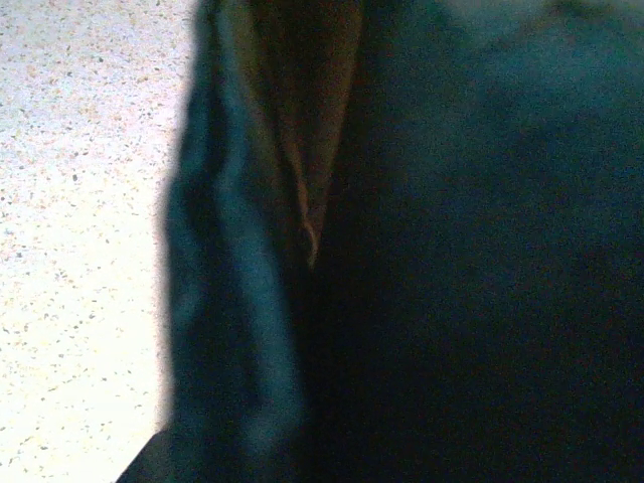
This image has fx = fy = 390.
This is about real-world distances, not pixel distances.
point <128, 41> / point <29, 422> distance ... 31 centimeters
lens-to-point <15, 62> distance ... 31 centimeters
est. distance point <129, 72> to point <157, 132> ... 6 centimeters
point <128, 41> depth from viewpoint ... 34 centimeters
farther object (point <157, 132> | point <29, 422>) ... point <157, 132>
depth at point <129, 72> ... 33 centimeters
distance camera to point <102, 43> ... 33 centimeters
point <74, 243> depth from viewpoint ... 30 centimeters
